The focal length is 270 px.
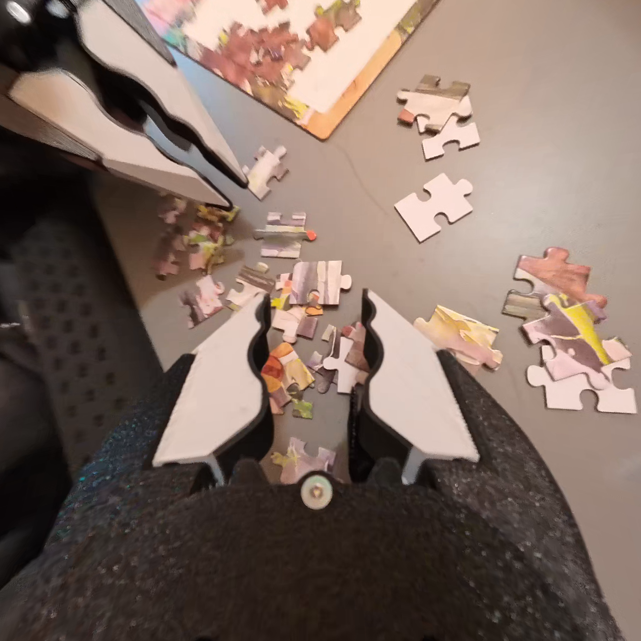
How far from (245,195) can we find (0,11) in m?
0.130

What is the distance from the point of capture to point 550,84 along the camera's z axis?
156mm

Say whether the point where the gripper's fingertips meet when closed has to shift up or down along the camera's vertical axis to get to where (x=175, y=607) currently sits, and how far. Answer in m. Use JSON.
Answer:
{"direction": "down", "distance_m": 0.057}

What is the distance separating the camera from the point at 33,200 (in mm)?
274

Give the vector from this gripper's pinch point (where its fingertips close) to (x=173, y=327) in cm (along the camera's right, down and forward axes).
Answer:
(-11.8, 2.0, 6.4)

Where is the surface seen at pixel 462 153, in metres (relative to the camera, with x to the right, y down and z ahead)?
(0.088, -0.103, 0.167)

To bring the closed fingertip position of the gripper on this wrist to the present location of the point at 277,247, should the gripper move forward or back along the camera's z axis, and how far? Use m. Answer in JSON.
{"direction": "forward", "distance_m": 0.045}

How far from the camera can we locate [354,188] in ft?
0.611

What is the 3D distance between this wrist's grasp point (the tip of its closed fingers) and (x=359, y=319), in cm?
3.5

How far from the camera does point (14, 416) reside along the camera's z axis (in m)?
0.208

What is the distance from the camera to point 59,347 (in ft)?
0.733

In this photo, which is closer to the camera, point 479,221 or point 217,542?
point 217,542

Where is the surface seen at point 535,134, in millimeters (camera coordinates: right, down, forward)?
(124, -107, 155)

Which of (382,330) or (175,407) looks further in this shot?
(382,330)

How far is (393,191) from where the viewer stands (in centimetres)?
17.7

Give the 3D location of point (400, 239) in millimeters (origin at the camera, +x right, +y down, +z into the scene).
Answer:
(51, -51, 171)

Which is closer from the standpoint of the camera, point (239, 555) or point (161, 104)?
point (239, 555)

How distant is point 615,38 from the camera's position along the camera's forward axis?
0.149 m

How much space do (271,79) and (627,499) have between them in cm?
34.6

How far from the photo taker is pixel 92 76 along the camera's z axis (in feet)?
0.477

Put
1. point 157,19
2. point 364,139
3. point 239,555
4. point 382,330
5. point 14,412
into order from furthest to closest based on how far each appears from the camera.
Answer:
point 157,19 → point 14,412 → point 364,139 → point 382,330 → point 239,555

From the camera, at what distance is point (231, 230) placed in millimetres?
213

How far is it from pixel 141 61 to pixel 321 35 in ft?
0.483

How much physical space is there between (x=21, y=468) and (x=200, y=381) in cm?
23.9

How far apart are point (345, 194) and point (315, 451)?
173mm

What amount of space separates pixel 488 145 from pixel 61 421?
36.0cm

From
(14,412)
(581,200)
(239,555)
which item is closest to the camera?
(239,555)
